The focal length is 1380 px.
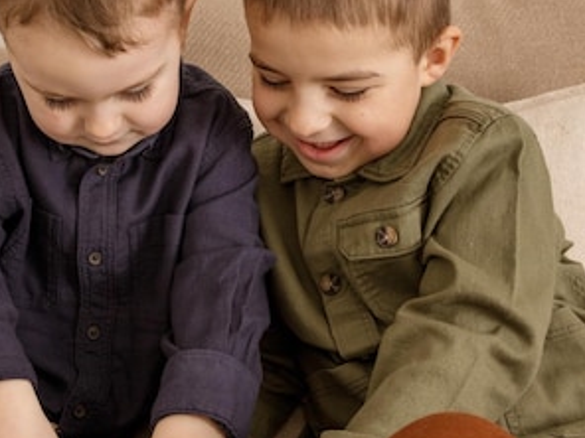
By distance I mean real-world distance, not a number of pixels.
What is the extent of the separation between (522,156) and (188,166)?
0.30 metres

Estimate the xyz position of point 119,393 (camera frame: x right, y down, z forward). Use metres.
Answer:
(-0.16, 0.17, 1.31)

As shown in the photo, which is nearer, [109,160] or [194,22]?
[109,160]

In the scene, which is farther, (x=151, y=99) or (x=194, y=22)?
(x=194, y=22)

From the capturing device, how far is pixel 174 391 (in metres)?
1.19

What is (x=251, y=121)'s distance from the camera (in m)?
1.43

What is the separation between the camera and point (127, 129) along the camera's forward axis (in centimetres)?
120

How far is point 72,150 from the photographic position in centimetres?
126

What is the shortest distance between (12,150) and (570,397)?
553 millimetres

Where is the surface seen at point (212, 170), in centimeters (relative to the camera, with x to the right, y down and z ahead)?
(-8, -5, 129)

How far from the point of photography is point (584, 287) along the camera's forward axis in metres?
1.33

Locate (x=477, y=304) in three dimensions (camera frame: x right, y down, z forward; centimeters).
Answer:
(16, 7, 119)

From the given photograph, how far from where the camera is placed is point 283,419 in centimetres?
136

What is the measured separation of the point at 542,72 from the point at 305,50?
0.54m

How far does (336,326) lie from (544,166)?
0.79ft

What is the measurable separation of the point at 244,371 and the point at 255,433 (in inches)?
5.0

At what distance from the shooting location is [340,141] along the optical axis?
124 centimetres

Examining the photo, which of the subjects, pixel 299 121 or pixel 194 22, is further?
pixel 194 22

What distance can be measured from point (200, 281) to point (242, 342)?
68mm

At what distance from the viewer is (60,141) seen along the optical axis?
1.22 metres

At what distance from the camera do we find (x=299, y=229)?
132 centimetres
